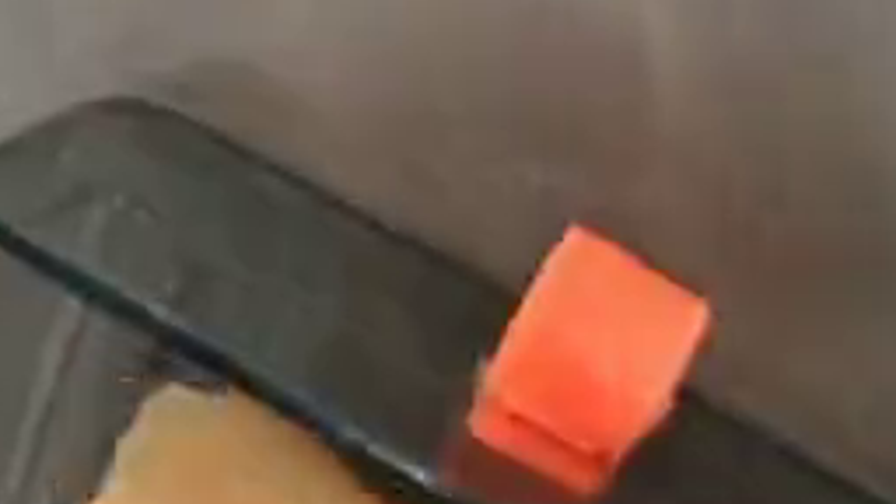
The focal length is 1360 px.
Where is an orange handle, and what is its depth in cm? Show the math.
Position in the image: (589, 355)
Edge pixels: (527, 472), (648, 263)
Size in the image = √((648 − 527)² + (472 − 263)²) = 241 px
Real size ≈ 2.2 cm
Depth = focal length × real size ÷ size in the image = 1360 × 2.2 ÷ 241 = 12.4 cm
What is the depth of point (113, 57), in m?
0.151
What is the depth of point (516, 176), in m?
0.142
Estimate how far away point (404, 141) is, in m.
0.144
